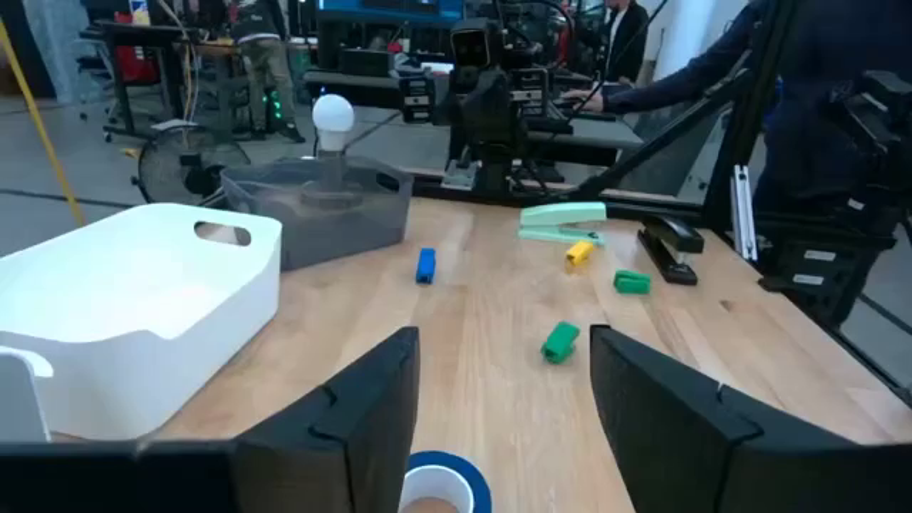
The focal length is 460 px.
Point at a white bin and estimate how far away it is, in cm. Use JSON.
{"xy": [137, 299], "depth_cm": 40.4}
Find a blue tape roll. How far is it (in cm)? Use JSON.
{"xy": [425, 458], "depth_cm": 25.7}
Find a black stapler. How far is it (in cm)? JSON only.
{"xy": [670, 240], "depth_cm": 56.5}
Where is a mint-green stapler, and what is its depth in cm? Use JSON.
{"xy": [543, 220], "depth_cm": 63.4}
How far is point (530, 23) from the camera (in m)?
0.598
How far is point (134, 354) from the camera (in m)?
0.255
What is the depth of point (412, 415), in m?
0.095
